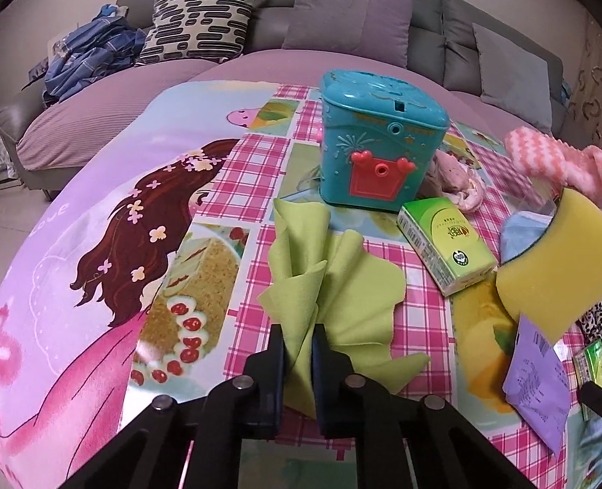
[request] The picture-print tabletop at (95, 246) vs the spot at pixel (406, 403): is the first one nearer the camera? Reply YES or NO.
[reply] NO.
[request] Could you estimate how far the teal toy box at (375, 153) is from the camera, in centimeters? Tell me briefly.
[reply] The distance between the lens and the teal toy box at (375, 153) is 14.6 centimeters.
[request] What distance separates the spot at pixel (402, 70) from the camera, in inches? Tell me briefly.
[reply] The spot at pixel (402, 70) is at a depth of 25.3 inches.
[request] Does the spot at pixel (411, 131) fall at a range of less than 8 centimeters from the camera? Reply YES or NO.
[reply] NO.
